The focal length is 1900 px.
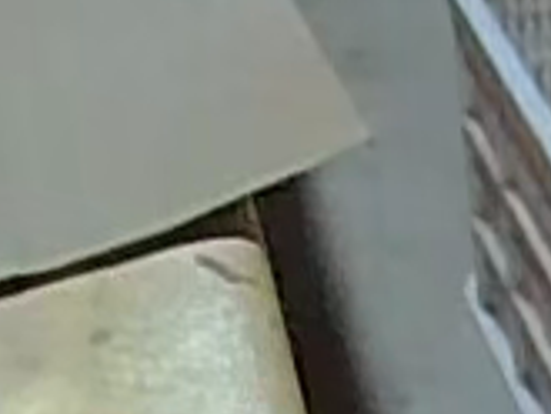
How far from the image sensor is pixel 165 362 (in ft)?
1.296

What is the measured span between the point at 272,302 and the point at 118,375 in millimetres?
37

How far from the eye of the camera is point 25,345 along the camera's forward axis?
1.328ft

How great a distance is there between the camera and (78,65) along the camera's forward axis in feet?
1.641

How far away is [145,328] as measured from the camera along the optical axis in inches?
15.88

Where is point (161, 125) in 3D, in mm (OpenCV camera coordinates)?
(-29, -21, 488)

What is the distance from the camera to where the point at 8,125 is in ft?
1.644

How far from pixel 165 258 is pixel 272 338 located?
34 mm

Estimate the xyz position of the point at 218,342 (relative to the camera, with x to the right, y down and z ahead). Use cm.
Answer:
(-1.2, 2.8, 39.6)

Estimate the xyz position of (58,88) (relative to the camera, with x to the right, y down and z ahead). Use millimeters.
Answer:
(-56, -31, 498)

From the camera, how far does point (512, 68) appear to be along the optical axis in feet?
3.689

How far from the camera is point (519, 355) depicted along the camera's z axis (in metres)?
1.379

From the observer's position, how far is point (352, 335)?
4.704ft

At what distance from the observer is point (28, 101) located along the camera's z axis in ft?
1.637
